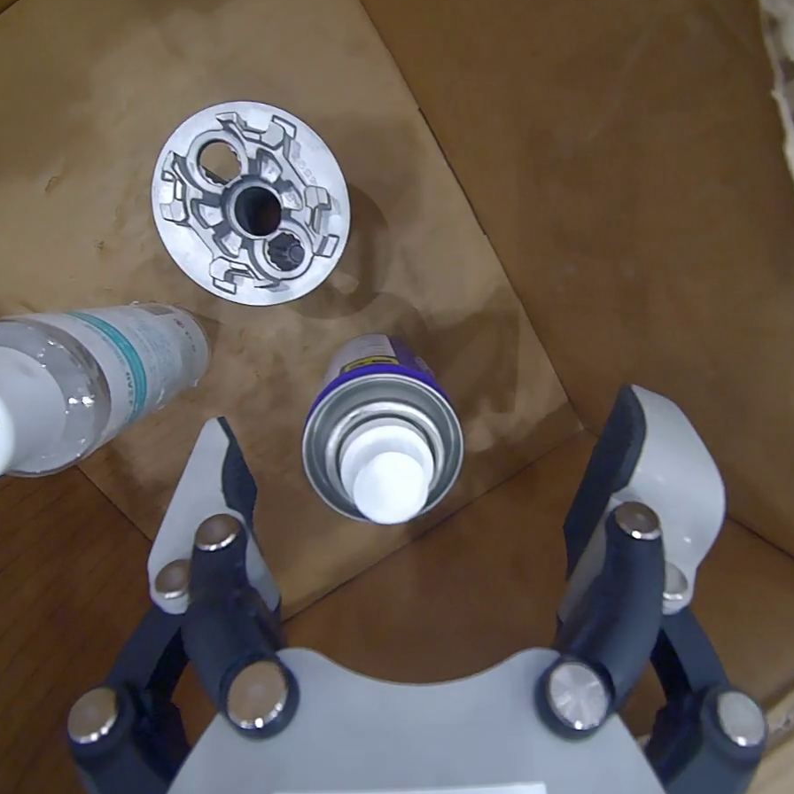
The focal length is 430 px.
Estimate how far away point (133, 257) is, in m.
0.179
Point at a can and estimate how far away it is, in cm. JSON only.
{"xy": [383, 439], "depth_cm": 10.8}
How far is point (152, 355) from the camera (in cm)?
14.8
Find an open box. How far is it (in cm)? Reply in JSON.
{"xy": [679, 139], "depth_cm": 7.4}
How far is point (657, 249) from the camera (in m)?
0.099
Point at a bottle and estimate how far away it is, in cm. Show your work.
Location: (62, 387)
Edges: (25, 317), (56, 472)
Span in the image = √((56 - 25)² + (472 - 317)²) = 158 px
Real span ≈ 4.4 cm
Distance = focal length × real span / span in the image = 430 × 4.4 / 158 = 12.0 cm
